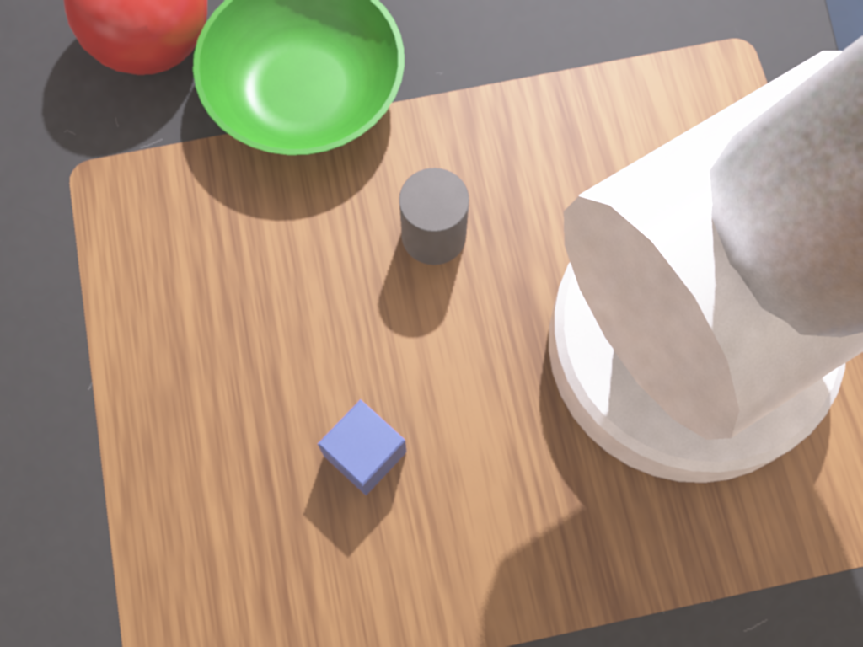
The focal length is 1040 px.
true distance the cylinder at pixel (434, 216) to the cube at pixel (362, 446) (cm): 11.5
farther from viewpoint the point at (316, 70) vs the cube at pixel (362, 446): point at (316, 70)
3D dist the point at (613, 382) to the bowl at pixel (298, 71) (cm): 24.3
the cylinder at pixel (434, 216) depth (cm): 49.5
range to the bowl at pixel (298, 71) (cm): 56.5
